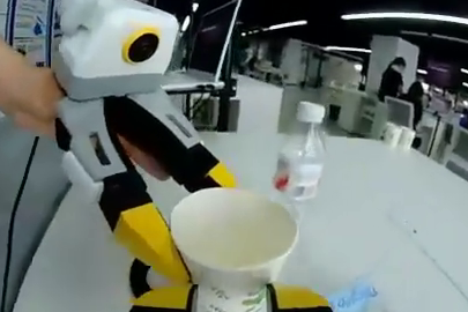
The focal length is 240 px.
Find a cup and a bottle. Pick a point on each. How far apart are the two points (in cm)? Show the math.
Cup: pixel (234, 236), depth ≈ 12.2 cm
Bottle: pixel (298, 173), depth ≈ 28.1 cm
Gap across the image ≈ 8.7 cm
Depth gap = 28.1 - 12.2 = 15.9 cm
Distance = √(gap across the image² + depth gap²) = √(8.7² + 15.9²) = 18.1 cm
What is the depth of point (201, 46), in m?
0.734
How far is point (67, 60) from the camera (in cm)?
11.3
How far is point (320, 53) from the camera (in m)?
4.757
